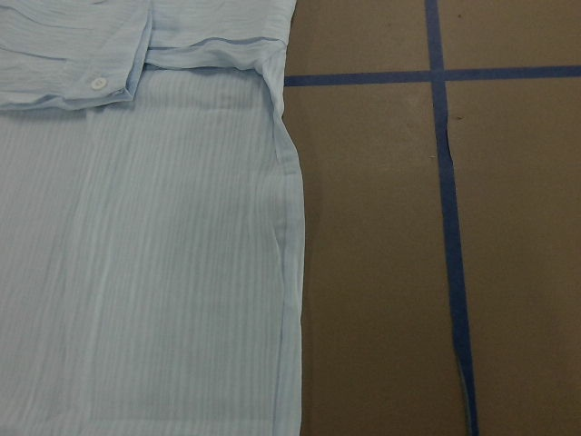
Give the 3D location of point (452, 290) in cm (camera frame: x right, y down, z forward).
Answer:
(9.7, 4.4, 25.2)

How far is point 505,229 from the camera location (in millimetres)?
263

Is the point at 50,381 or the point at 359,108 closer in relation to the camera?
the point at 50,381

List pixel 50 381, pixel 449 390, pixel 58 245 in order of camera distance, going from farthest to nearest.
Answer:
1. pixel 58 245
2. pixel 50 381
3. pixel 449 390

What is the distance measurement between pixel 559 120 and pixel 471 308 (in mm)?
148

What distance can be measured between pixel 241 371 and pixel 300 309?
0.050m

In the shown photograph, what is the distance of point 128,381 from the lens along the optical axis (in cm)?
25.1

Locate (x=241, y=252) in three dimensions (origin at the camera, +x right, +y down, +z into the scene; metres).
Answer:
(-0.033, 0.024, 0.274)

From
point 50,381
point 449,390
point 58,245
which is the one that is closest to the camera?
point 449,390

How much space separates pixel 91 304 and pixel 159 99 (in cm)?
16.2

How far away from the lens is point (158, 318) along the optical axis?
0.866ft

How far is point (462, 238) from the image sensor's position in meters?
0.264

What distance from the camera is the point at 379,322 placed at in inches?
9.86

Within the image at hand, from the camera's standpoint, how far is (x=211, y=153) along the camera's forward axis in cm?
30.7

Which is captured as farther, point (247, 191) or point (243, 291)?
point (247, 191)

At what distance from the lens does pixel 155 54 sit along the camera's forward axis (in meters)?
0.346

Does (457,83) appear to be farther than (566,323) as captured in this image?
Yes

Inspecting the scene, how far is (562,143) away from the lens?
28.0 centimetres

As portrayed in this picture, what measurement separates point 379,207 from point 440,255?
0.161 feet

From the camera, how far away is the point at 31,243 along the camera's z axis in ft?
0.963

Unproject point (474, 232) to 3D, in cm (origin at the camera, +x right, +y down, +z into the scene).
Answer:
(11.5, 1.0, 26.4)

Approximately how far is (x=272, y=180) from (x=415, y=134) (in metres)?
0.105

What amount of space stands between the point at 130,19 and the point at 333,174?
234mm
